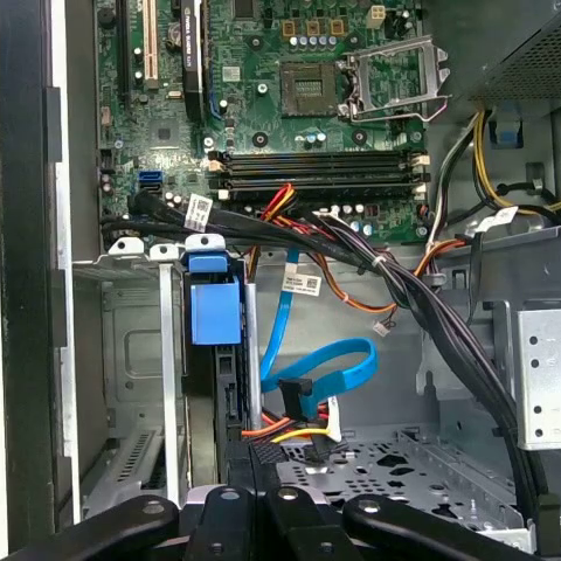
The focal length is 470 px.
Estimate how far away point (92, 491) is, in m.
0.24
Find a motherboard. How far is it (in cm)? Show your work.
Location: (224, 92)
Opposite edges: (98, 121), (422, 121)
Span in the image = 422 − 98 = 324 px
Actual span ≈ 24.2 cm
Depth = focal length × actual span / span in the image = 470 × 24.2 / 324 = 35.1 cm
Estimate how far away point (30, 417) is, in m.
0.18
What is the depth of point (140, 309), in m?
0.35
